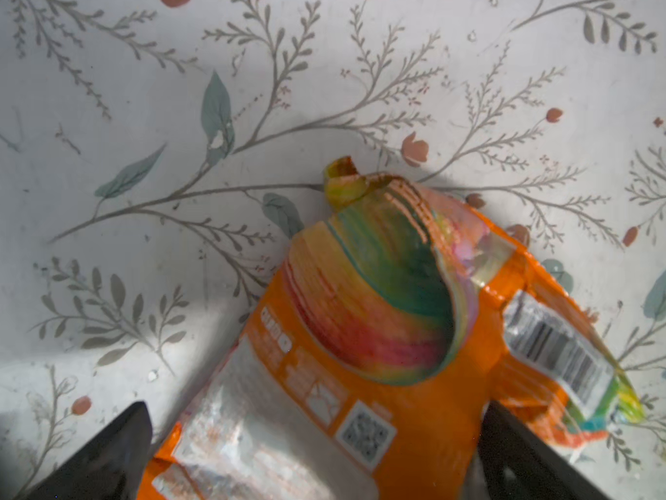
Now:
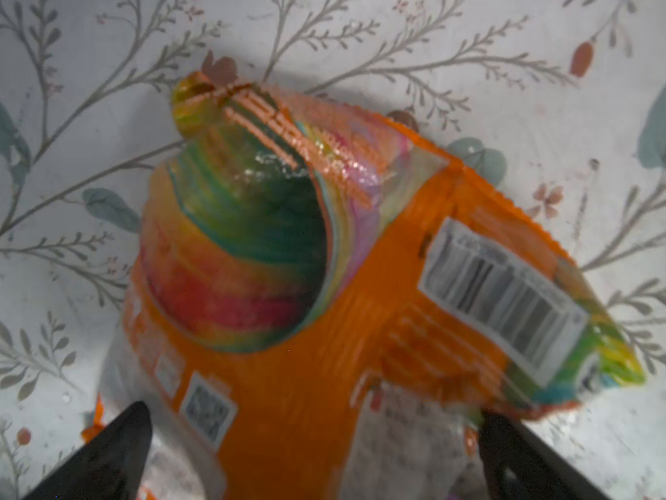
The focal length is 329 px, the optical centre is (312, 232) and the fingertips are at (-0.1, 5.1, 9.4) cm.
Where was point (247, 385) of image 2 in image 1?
[404, 412]
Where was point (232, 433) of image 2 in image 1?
[390, 452]
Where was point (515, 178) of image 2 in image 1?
[575, 297]
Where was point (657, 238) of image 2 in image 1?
[640, 365]
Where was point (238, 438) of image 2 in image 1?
[394, 456]
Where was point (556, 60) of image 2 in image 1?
[618, 231]
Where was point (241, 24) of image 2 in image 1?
[443, 124]
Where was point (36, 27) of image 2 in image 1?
[289, 53]
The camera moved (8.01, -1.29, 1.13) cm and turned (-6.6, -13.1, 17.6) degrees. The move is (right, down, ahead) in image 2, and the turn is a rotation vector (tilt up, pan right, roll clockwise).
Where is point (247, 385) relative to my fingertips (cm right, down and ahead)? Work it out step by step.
Match in image 1: (404, 412)
Lens distortion: small
With the camera's turn undone = (404, 412) rotated by (6.6, 13.1, -17.6) degrees = (534, 334)
Parallax in x = 534 − 247 = 287 px
Pixels from centre = 534 − 312 = 222 px
Depth = (focal length × move right − pixels from centre × move ahead) ÷ parallax = (329 × 8.01 − 222 × 1.13) ÷ 287 = (2635.29 − 250.86) ÷ 287 = 2384.43 ÷ 287 = 8.3 cm
Right of the camera ≈ -1.7 cm
Down from the camera ≈ 3.6 cm
From the fingertips = (right, down, depth) − fingertips = (-1.7, 3.6, 8.3) − (-0.1, 5.1, 9.4) = (-1.6, -1.5, -1.1) cm
Between the fingers? maybe
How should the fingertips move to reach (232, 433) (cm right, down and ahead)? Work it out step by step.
Match in image 1: (390, 452)
Lens distortion: small
With the camera's turn undone = (390, 452) rotated by (6.6, 13.1, -17.6) degrees = (529, 375)
Parallax in x = 529 − 232 = 297 px
Pixels from centre = 529 − 312 = 217 px
Depth = (focal length × move right − pixels from centre × move ahead) ÷ parallax = (329 × 8.01 − 217 × 1.13) ÷ 297 = (2635.29 − 245.21) ÷ 297 = 2390.08 ÷ 297 = 8.0 cm
Right of the camera ≈ -2.0 cm
Down from the camera ≈ 4.6 cm
From the fingertips = (right, down, depth) − fingertips = (-2.0, 4.6, 8.0) − (-0.1, 5.1, 9.4) = (-1.9, -0.5, -1.4) cm
Between the fingers? maybe
